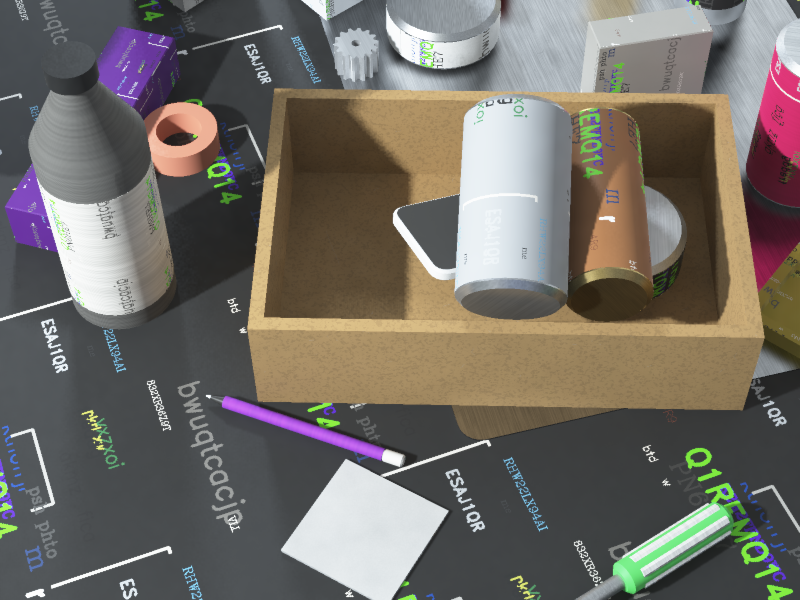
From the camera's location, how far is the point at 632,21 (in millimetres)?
1029

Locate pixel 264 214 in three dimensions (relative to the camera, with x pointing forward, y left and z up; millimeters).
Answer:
(937, 84, 53)

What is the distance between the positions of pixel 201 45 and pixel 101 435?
35.1cm

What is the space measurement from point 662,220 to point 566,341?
14.3 centimetres

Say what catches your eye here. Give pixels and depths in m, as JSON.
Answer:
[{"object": "can", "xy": [514, 208], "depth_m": 0.869}]

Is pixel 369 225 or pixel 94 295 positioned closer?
pixel 94 295

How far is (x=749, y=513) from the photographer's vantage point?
0.89 m

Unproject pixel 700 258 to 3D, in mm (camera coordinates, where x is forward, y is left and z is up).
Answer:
(1005, -200, 28)

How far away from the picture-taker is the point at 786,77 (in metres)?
0.96

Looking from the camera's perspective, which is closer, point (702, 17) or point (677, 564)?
point (677, 564)

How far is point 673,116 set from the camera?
1.00 m

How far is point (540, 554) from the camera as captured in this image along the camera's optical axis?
87.6 centimetres

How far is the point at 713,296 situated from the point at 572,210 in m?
0.13

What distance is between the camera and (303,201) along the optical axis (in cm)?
104.0

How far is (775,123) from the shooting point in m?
0.99

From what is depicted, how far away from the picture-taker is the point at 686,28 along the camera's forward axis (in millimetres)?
1025

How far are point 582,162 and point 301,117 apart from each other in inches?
7.90
